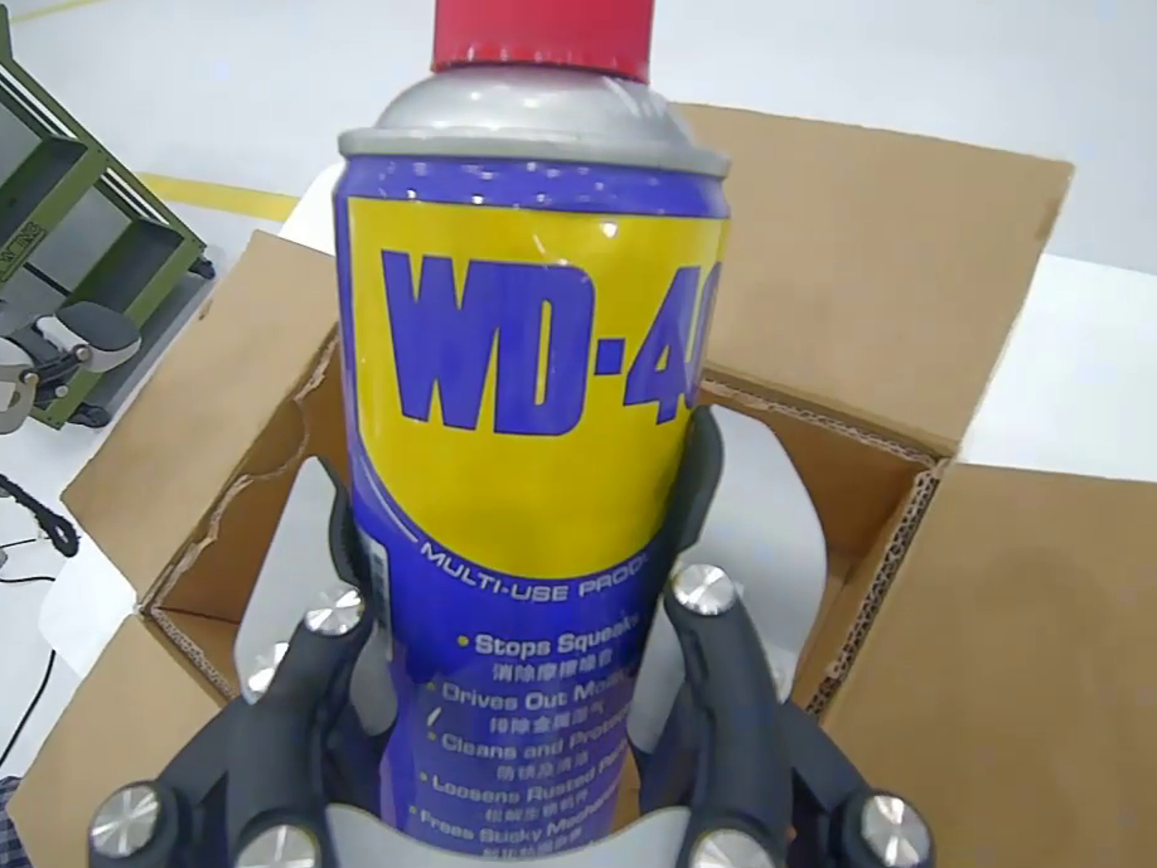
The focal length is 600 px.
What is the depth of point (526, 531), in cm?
8.8
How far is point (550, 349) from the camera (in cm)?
7.8
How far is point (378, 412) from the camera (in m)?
0.09
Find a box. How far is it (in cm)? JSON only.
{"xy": [1103, 679], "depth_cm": 14.3}
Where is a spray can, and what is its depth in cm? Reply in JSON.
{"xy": [527, 218], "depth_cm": 7.2}
